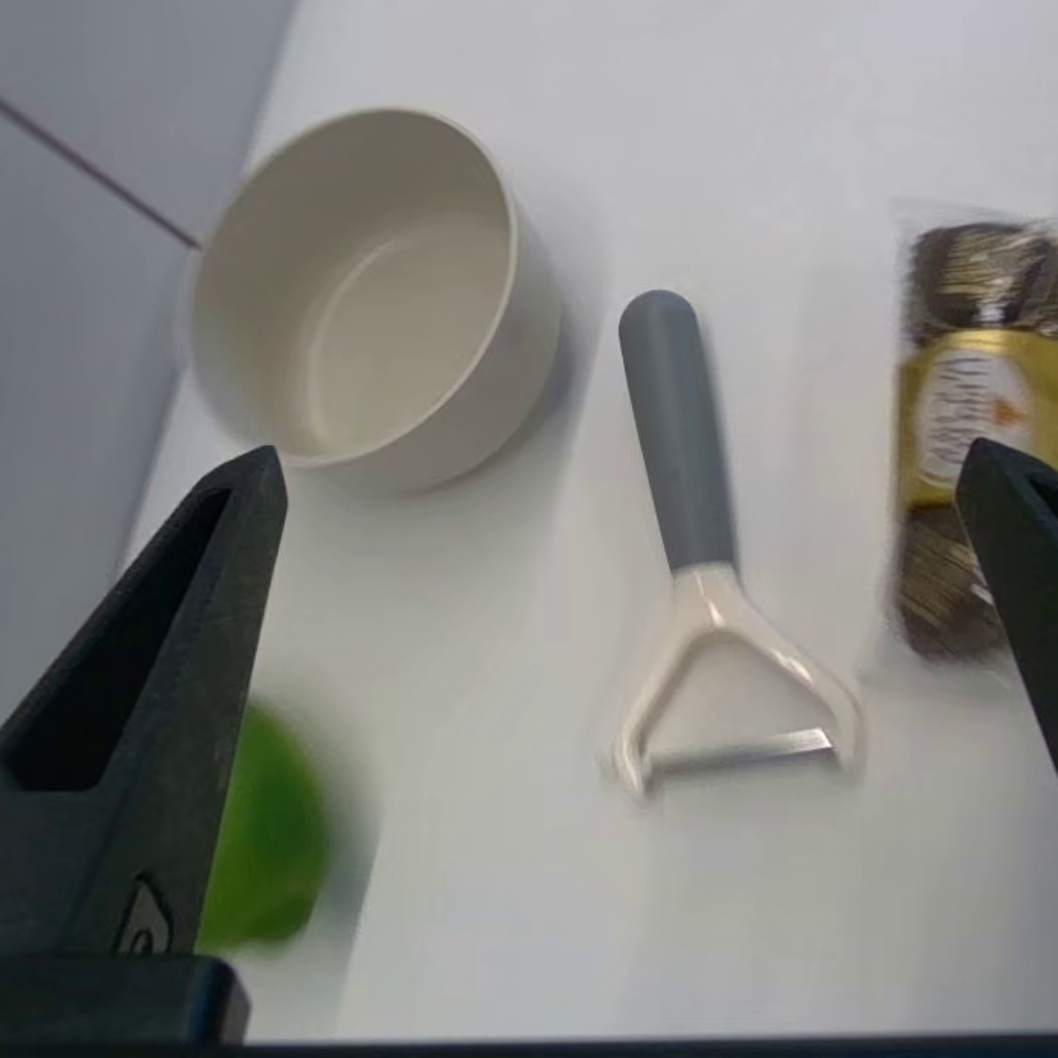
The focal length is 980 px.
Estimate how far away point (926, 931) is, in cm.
24.7
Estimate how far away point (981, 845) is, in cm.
24.7
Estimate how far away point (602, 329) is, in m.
0.324
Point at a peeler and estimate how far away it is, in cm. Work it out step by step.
Location: (669, 379)
Endpoints: (672, 294), (741, 765)
Size in the image = sqrt((741 - 672)^2 + (765 - 294)^2) = 476 px
Real size ≈ 14.1 cm
Depth = focal length * real size / size in the image = 980 * 14.1 / 476 = 29.0 cm
